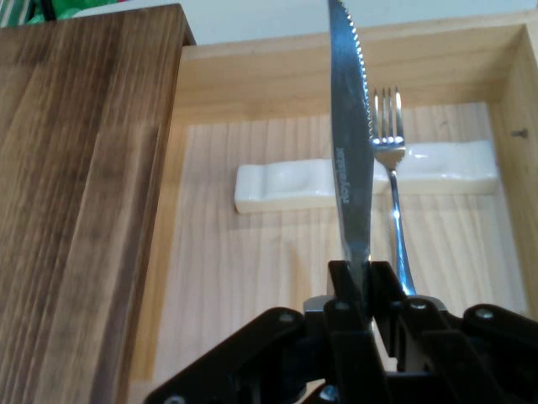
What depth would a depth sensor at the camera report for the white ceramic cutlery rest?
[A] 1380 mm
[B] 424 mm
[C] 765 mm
[B]
